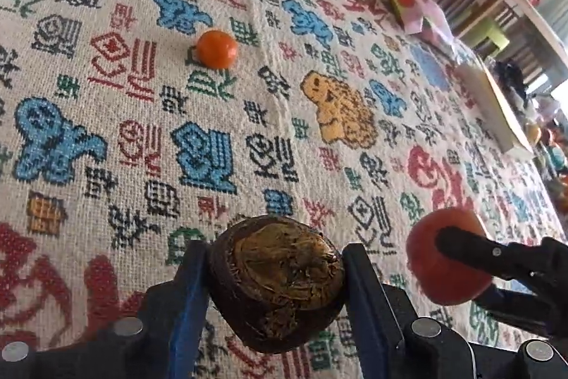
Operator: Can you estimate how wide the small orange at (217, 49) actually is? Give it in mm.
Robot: 34 mm
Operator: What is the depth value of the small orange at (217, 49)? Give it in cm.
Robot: 29.5 cm
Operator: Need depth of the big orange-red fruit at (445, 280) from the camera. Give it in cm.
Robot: 21.2 cm
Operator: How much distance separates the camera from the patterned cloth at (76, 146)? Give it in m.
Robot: 0.210 m
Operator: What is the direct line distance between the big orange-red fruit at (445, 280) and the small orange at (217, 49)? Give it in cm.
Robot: 23.2 cm
